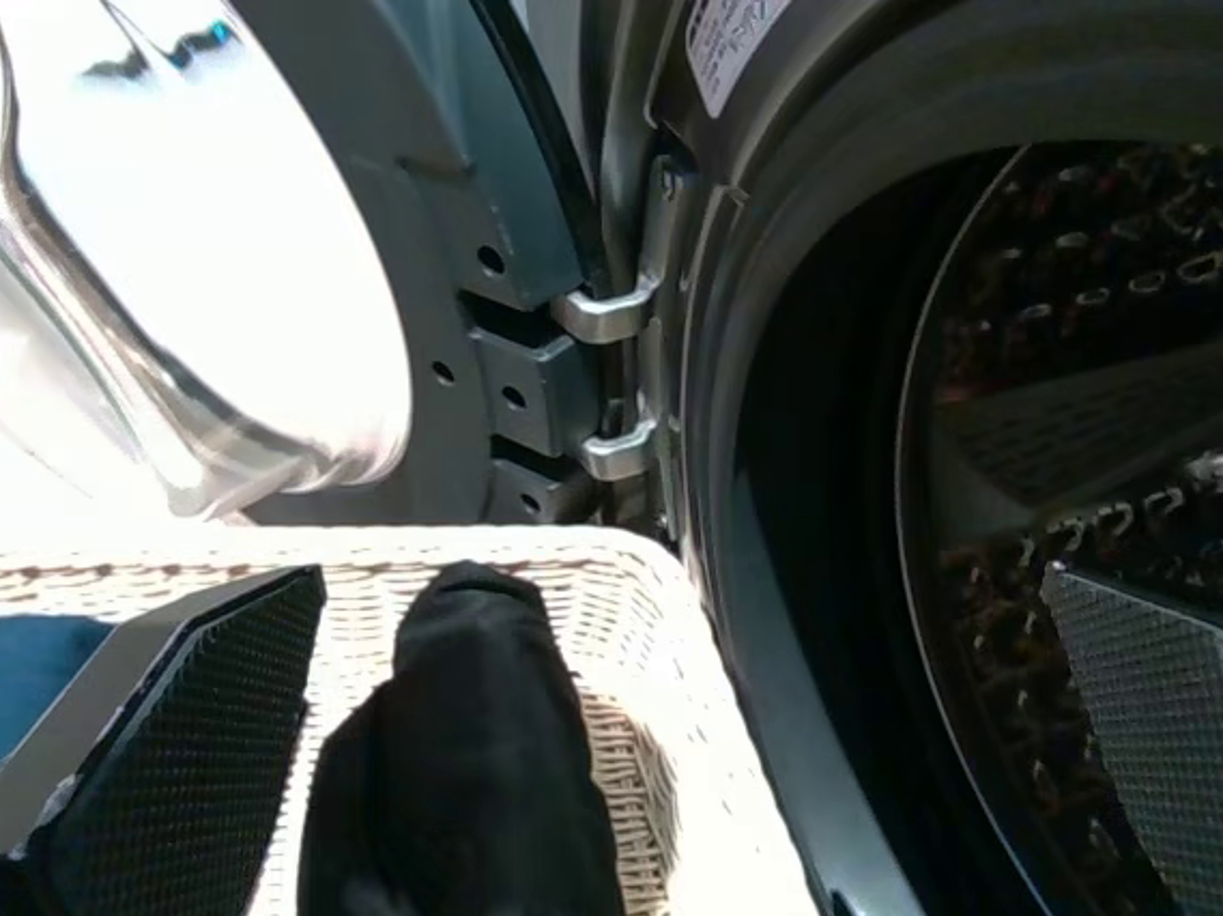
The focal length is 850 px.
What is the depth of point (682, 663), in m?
0.327
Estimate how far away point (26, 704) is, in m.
0.284
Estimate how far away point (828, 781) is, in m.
0.314
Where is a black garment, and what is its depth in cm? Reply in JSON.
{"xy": [463, 794], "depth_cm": 27.7}
